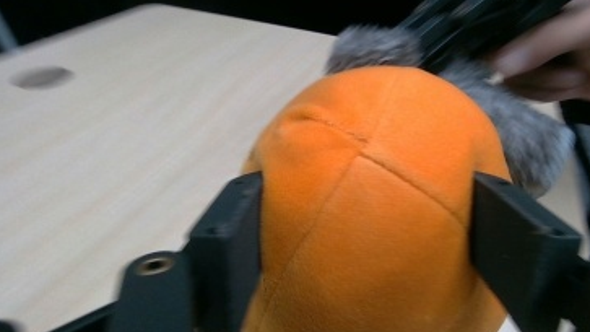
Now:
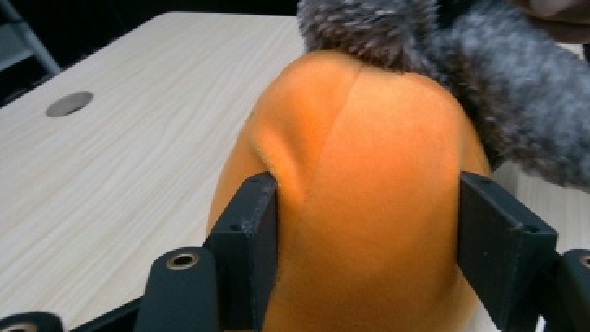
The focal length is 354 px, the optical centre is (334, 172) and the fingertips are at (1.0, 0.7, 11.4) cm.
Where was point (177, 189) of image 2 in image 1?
[161, 174]
